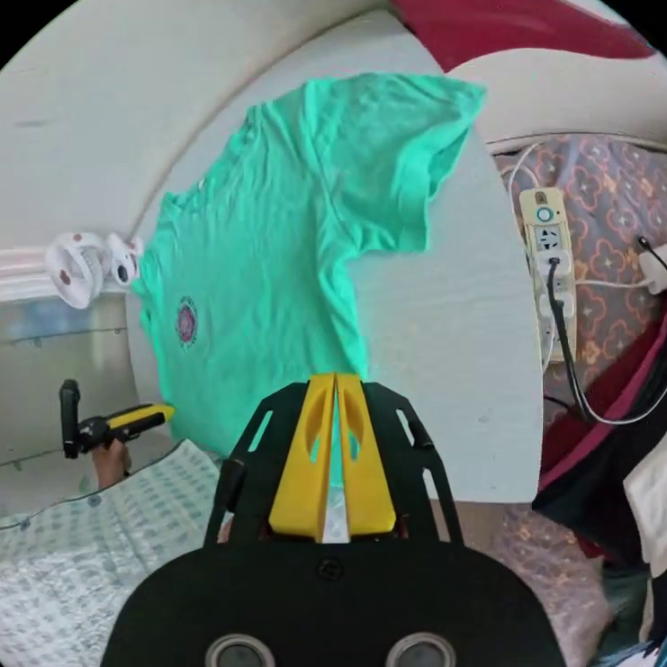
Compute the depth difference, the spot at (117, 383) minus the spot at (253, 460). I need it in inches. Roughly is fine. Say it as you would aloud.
twenty-two inches
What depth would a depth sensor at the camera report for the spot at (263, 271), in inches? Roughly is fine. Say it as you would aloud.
ten inches
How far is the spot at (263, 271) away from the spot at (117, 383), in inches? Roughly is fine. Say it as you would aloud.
twenty-nine inches
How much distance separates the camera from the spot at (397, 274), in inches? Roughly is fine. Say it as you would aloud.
eight inches
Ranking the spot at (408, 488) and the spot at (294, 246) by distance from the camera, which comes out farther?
the spot at (294, 246)
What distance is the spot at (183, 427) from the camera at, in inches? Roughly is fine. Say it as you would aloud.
sixteen inches
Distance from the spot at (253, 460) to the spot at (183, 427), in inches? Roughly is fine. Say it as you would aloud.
eighteen inches
